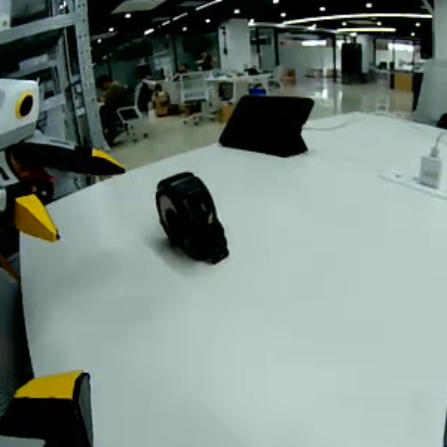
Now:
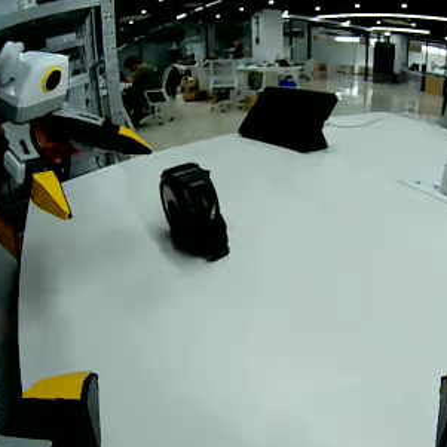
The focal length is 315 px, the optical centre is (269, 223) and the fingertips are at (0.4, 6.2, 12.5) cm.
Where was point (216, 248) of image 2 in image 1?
[215, 252]
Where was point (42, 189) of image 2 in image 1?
[27, 213]
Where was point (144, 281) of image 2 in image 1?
[144, 290]
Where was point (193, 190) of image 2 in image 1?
[191, 197]
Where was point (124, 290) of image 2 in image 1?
[128, 299]
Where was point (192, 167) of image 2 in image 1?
[187, 175]
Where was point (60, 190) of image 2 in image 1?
[45, 213]
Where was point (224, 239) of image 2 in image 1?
[223, 242]
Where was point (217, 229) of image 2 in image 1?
[215, 233]
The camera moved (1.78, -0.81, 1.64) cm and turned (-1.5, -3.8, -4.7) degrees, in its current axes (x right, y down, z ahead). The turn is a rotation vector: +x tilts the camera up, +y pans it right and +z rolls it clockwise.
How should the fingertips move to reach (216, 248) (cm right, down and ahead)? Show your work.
Match in image 1: (215, 252)
Lens distortion: small
Corrected for the turn = (215, 252) rotated by (1.5, 3.8, 4.7) degrees = (235, 240)
Parallax in x = 235 - 216 = 19 px
Pixels from centre = 235 - 269 = -34 px
Depth = (focal length * move right - pixels from centre * move ahead) / parallax = (315 * 1.78 - (-34) * 1.64) / 19 = (560.7 - (-55.76)) / 19 = 616.46 / 19 = 32.4 cm
Right of the camera = (x - centre x) * depth / focal length = (216 - 269) * 32.4 / 315 = -5.5 cm
Down from the camera = (y - centre y) * depth / focal length = (248 - 223) * 32.4 / 315 = 2.6 cm
Offset = (right, down, depth) - fingertips = (-5.5, 2.6, 32.4) - (0.4, 6.2, 12.5) = (-5.9, -3.6, 19.9) cm
Between the fingers? no
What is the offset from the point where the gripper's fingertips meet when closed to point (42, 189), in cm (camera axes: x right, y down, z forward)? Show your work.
Match in image 1: (27, 213)
Lens distortion: too large to triangulate
Depth by eye: about 22.6 cm
Right of the camera: about -20.2 cm
Down from the camera: about -3.1 cm
Offset = (right, down, depth) - fingertips = (-20.2, -3.1, 22.6) - (0.4, 6.2, 12.5) = (-20.6, -9.3, 10.1) cm
Between the fingers? no
